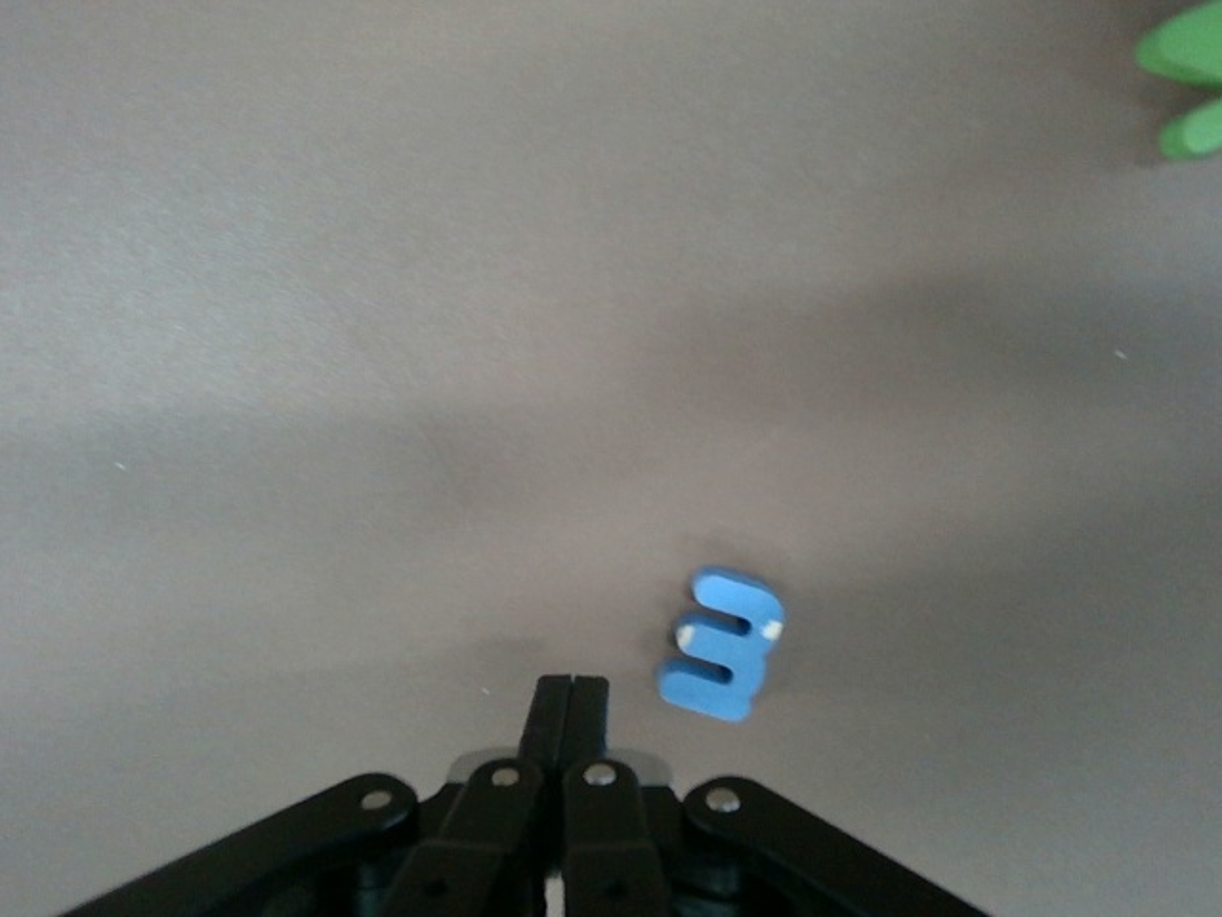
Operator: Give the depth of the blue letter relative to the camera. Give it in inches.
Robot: 7.3 inches.
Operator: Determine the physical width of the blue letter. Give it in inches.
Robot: The blue letter: about 1.0 inches.
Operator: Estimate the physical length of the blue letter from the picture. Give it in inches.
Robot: Best guess, 1.5 inches.
